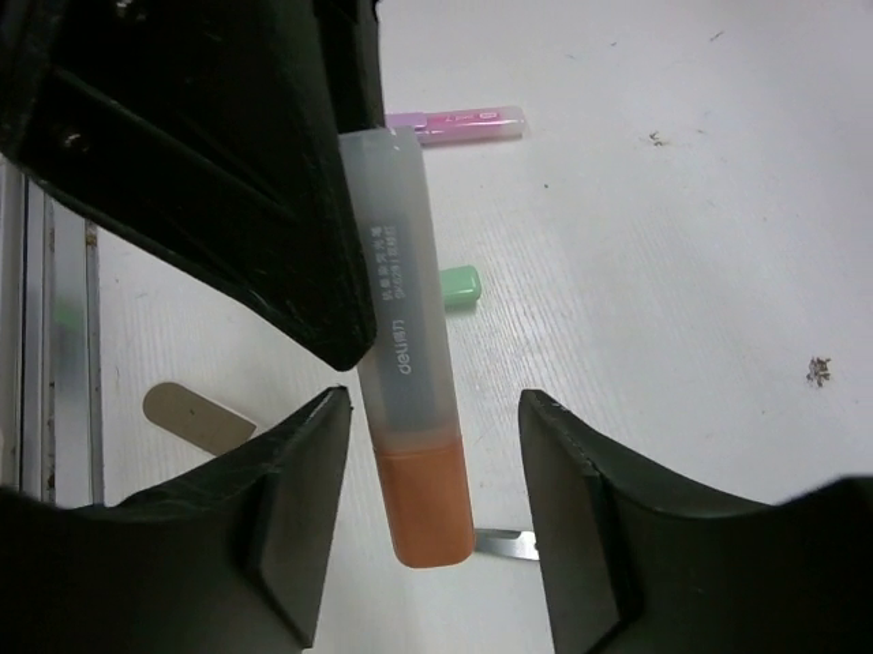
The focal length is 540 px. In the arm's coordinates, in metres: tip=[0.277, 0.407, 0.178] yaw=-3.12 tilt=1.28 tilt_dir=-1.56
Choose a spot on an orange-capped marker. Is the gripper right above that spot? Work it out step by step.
Orange-capped marker: at (409, 368)
Spot straight below the gripper: (432, 399)
Error right in the image ≈ -0.006 m
Error up in the image ≈ 0.000 m
Image right, in the arm's axes = (cos(yaw), sin(yaw)) = (cos(-3.12), sin(-3.12)) = (-1.000, -0.022)
Image up, in the arm's axes = (-sin(yaw), cos(yaw)) = (0.022, -1.000)
Move = error right × image right + error up × image up = -0.006 × (-1.000, -0.022) + 0.000 × (0.022, -1.000) = (0.006, 0.000) m
Target = tip + move = (0.277, 0.407) + (0.006, 0.000) = (0.283, 0.407) m
Distance to move = √(0.006² + 0.000²) = 0.006 m
Lined up (within 0.02 m)? 0.006 < 0.02, so yes
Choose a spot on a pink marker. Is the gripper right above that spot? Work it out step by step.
Pink marker: at (457, 127)
Spot straight below the gripper: (432, 399)
Error right in the image ≈ 0.021 m
Error up in the image ≈ 0.252 m
Image right, in the arm's axes = (cos(yaw), sin(yaw)) = (cos(-3.12), sin(-3.12)) = (-1.000, -0.022)
Image up, in the arm's axes = (-sin(yaw), cos(yaw)) = (0.022, -1.000)
Move = error right × image right + error up × image up = 0.021 × (-1.000, -0.022) + 0.252 × (0.022, -1.000) = (-0.015, -0.252) m
Target = tip + move = (0.277, 0.407) + (-0.015, -0.252) = (0.262, 0.155) m
Distance to move = √((-0.015)² + (-0.252)²) = 0.252 m
Lined up (within 0.02 m)? 0.252 ≥ 0.02, so no
